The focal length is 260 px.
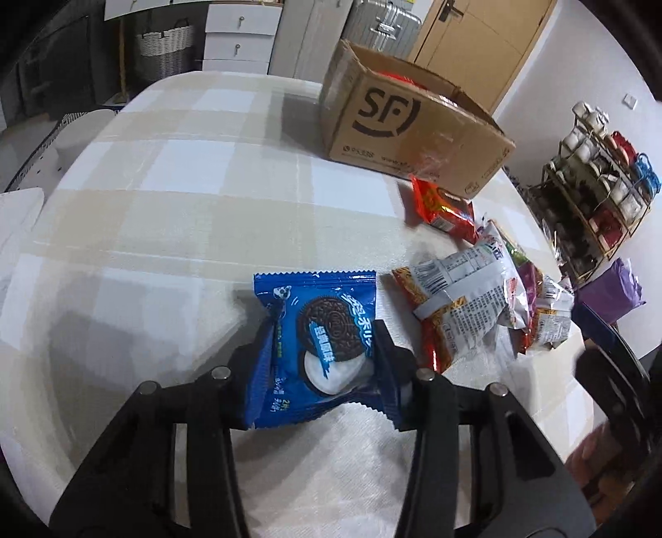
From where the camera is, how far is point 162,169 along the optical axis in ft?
0.565

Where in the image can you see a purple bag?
[608, 294]

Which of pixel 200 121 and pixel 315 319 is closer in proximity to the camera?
pixel 315 319

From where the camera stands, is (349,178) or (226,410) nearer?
(226,410)

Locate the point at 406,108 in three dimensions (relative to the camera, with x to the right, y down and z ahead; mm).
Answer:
(70, -135, 186)

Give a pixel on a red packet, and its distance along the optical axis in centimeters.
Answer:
(445,207), 20.9 centimeters

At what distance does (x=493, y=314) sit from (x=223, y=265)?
18.1 cm

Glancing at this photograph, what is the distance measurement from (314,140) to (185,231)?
6.80 inches

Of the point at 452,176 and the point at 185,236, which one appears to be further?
the point at 452,176

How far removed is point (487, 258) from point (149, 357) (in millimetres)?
225

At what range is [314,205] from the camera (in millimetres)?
198

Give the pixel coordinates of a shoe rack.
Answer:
(596, 195)

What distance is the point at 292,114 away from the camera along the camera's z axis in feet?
0.920

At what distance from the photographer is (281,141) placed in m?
0.236

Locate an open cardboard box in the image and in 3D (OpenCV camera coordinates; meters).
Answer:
(414, 137), at (0.083, -0.119, 0.211)

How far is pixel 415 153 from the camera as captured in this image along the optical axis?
22.8 cm

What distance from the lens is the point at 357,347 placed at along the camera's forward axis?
0.333ft

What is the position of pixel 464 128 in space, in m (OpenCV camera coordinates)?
(0.134, -0.131, 0.196)

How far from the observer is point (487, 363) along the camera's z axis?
0.162 meters

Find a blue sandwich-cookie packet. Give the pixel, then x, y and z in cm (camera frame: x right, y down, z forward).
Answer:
(319,298), at (-0.3, 1.6, 11.5)

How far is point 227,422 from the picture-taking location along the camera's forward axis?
0.192 feet

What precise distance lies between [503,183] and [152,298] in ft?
1.817
